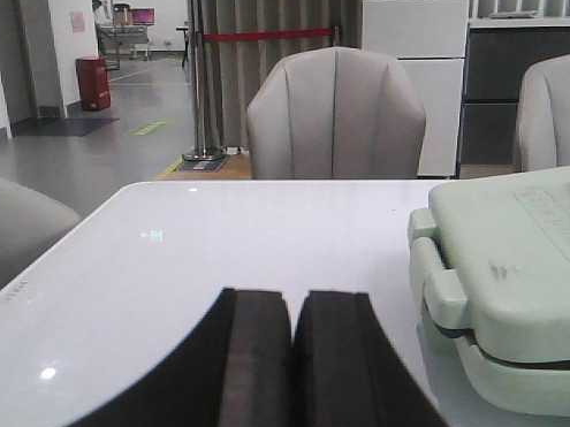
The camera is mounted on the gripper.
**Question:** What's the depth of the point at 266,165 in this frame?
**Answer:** approximately 60.0 in

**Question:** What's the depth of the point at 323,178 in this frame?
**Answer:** approximately 63.4 in

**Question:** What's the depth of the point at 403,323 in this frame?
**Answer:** approximately 20.1 in

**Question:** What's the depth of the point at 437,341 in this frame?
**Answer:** approximately 17.4 in

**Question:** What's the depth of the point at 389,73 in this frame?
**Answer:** approximately 59.6 in

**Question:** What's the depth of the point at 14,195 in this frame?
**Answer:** approximately 29.6 in

